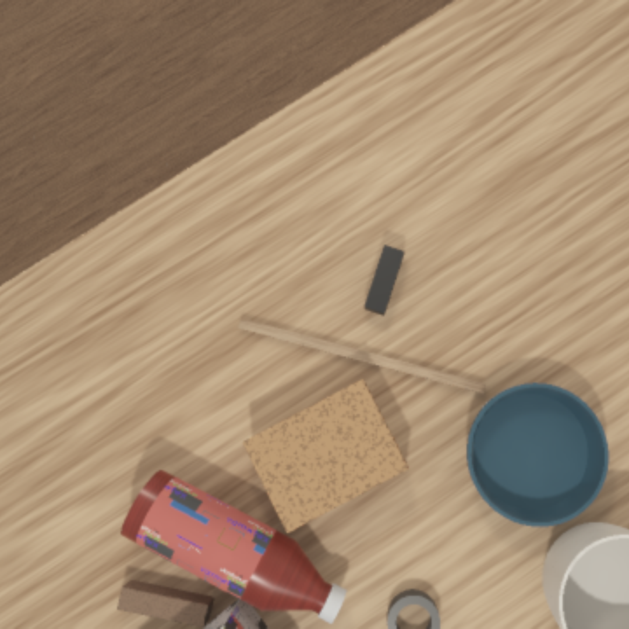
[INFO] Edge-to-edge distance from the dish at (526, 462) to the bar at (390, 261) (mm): 124
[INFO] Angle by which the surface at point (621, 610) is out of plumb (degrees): 90
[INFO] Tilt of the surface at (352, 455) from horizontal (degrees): 0
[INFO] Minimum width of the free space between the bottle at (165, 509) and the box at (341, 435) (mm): 7
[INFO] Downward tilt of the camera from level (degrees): 82
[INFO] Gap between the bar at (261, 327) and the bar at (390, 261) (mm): 38
